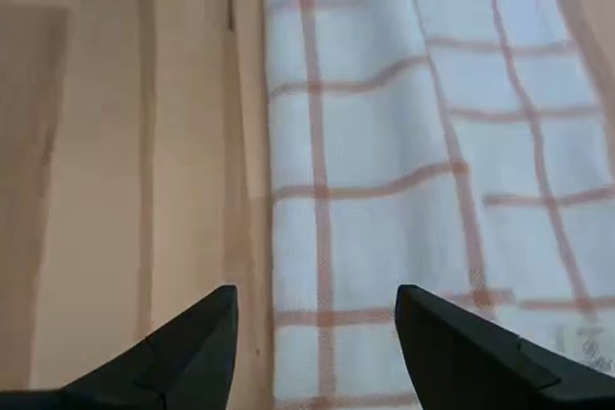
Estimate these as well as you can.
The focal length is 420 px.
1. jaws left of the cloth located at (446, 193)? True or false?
True.
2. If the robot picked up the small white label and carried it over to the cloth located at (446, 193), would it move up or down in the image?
Up.
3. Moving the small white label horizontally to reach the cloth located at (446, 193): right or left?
Left.
